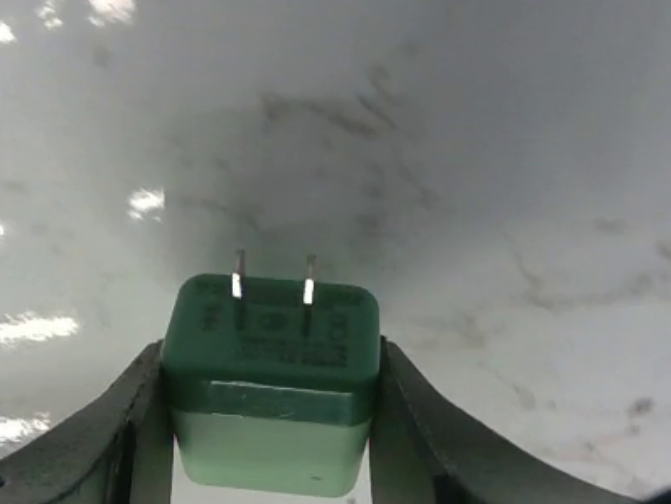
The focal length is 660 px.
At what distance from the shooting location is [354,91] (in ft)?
0.387

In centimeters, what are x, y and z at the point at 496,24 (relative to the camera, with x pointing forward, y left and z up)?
(11.0, -2.6, 3.7)

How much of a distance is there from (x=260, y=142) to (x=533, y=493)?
80 millimetres

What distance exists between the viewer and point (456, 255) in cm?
15.1

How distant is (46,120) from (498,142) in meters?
0.084

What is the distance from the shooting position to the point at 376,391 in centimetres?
12.2

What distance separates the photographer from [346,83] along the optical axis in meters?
0.116

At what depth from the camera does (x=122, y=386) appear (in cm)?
10.9

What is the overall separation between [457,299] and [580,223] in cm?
3.4

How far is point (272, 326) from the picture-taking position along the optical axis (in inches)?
4.92

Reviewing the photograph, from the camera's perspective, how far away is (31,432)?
20.3 centimetres

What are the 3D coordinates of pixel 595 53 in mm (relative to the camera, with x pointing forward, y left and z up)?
(115, -44, 33)

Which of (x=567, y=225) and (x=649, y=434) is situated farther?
(x=649, y=434)

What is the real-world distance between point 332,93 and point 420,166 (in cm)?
2.4

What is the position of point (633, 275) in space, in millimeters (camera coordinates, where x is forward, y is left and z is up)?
(160, -69, -6)

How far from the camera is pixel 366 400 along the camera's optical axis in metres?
0.122

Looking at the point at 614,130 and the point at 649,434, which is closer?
the point at 614,130

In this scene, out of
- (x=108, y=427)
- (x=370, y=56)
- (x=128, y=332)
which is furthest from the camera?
(x=128, y=332)

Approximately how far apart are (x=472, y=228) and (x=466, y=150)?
0.071 ft

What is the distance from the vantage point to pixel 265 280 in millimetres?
133

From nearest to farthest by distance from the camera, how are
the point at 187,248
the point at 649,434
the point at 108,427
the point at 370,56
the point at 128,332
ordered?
1. the point at 108,427
2. the point at 370,56
3. the point at 187,248
4. the point at 128,332
5. the point at 649,434

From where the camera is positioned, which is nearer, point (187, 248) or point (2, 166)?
point (2, 166)

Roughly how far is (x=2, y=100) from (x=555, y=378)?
158mm
